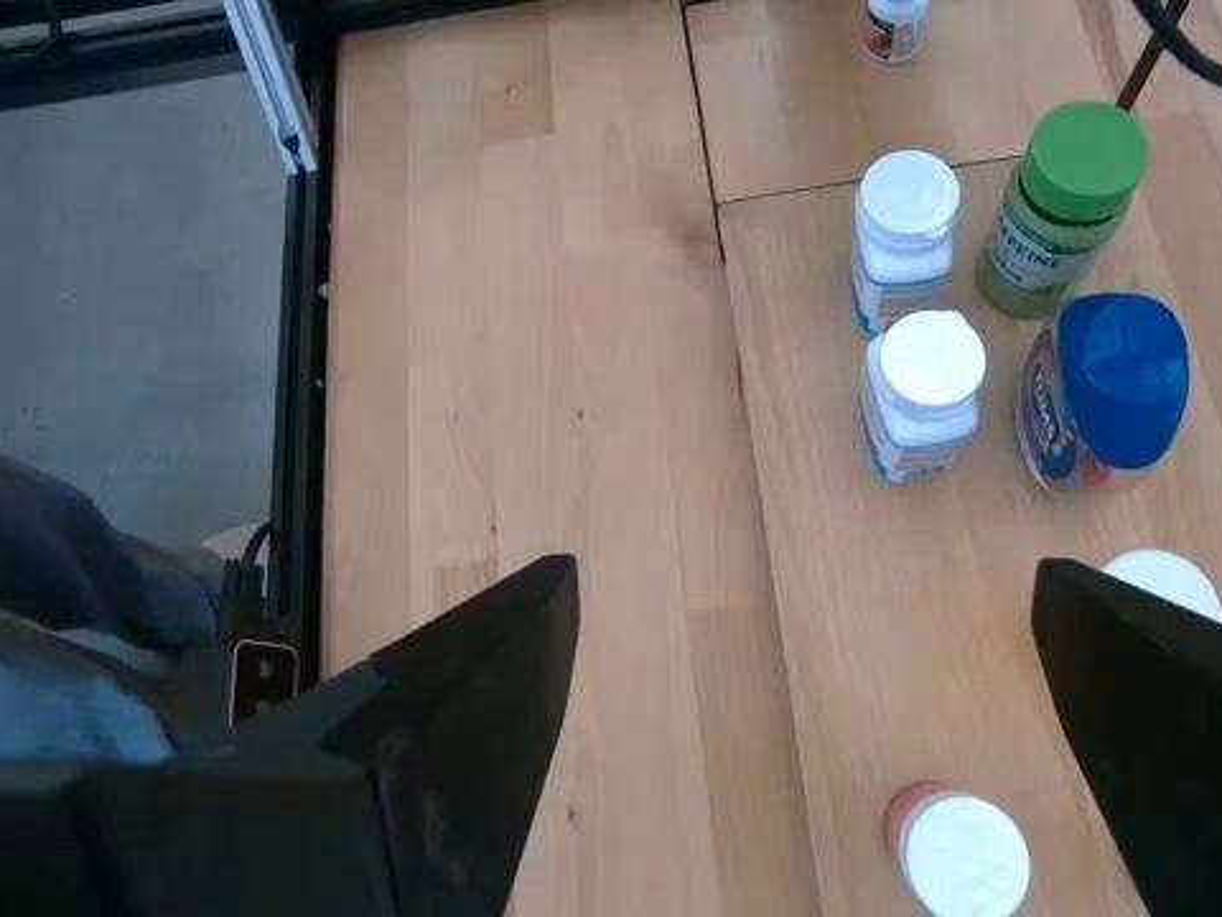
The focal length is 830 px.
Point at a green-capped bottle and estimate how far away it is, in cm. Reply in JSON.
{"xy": [1080, 169], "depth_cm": 31.4}
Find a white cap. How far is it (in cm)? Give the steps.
Pixel: (968, 867)
Endpoints: (902, 855), (1029, 855)
Size in pixels = 1029 − 902 = 127 px
Physical size ≈ 3.9 cm
Distance = focal length × physical size / size in pixels = 830 × 3.9 / 127 = 25.5 cm
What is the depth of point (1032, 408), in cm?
35.2
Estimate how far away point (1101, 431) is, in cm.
30.3
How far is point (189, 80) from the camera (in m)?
1.610
